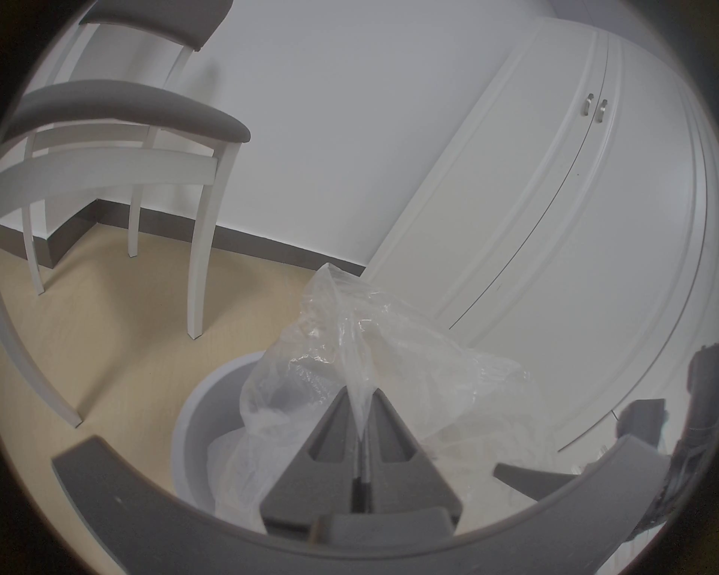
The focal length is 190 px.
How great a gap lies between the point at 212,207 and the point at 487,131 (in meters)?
0.749

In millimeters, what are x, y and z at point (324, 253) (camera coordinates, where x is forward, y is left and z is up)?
(880, 158, 158)

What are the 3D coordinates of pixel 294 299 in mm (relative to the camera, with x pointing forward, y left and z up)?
(679, 235, -40)

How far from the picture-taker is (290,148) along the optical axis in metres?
0.536

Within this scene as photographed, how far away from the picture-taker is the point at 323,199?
0.709 metres

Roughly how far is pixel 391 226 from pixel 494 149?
57.6 centimetres

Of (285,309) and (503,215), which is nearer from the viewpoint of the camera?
(503,215)

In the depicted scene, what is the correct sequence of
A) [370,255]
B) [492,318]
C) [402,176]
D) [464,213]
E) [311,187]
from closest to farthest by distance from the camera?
[492,318] → [464,213] → [311,187] → [402,176] → [370,255]

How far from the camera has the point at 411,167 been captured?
746 mm

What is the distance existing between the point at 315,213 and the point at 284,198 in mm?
134

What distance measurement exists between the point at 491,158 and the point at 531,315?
1.465ft

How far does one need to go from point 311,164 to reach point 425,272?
0.535m

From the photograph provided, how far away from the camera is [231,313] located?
47.9cm

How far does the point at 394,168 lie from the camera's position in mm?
727

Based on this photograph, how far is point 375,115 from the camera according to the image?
1.814ft

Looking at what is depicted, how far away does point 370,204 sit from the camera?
2.644 feet

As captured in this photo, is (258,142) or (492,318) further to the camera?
(258,142)

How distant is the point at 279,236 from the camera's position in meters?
0.735

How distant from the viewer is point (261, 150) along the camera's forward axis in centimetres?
50.1

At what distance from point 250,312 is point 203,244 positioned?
1.000 ft

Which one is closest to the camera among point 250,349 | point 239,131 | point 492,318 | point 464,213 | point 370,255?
point 239,131

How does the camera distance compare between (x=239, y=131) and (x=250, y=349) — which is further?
(x=250, y=349)

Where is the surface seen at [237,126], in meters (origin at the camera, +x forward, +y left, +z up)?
(0.169, 0.149, 0.198)
